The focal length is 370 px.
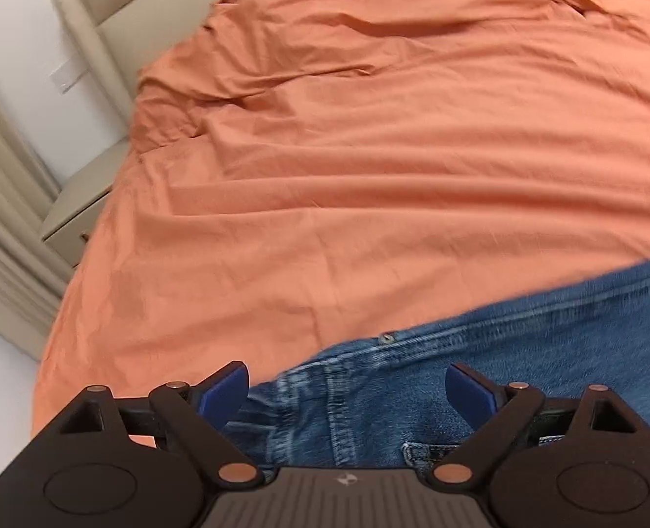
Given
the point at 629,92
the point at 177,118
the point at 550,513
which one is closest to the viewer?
the point at 550,513

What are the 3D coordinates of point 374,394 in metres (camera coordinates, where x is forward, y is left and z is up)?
(0.195, -0.027, -0.073)

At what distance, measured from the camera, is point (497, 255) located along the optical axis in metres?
0.25

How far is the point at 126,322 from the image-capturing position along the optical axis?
1.094 ft

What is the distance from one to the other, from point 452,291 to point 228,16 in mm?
738

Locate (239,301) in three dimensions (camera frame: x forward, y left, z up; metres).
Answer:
(0.292, 0.070, -0.030)

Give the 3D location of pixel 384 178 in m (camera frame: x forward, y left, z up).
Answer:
(0.316, -0.052, 0.076)

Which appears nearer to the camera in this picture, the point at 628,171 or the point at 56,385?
the point at 628,171

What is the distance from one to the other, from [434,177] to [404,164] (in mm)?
39

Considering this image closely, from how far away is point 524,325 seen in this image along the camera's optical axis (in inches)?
8.06

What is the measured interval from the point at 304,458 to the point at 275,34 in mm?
654

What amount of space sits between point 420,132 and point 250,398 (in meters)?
0.30

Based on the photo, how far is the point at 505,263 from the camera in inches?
9.53

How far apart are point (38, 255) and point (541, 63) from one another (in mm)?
1349

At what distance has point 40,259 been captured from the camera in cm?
91.3

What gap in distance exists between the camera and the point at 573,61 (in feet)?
1.21

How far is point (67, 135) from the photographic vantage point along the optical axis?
108.2 centimetres

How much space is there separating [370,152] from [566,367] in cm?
26.4

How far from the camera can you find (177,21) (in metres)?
0.78

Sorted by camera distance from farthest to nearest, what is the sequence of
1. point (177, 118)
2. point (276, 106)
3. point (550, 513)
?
point (177, 118)
point (276, 106)
point (550, 513)

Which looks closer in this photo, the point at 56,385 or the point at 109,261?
the point at 56,385

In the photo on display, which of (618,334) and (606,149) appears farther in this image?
(606,149)

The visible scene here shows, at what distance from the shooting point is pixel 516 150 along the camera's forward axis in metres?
0.29
